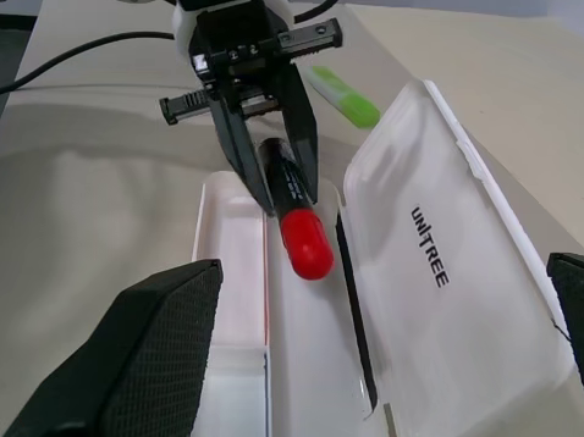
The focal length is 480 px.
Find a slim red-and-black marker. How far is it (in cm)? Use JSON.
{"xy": [304, 238], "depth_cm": 21.1}
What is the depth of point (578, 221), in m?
0.356
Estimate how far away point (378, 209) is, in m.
0.269
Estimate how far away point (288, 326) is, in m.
0.236
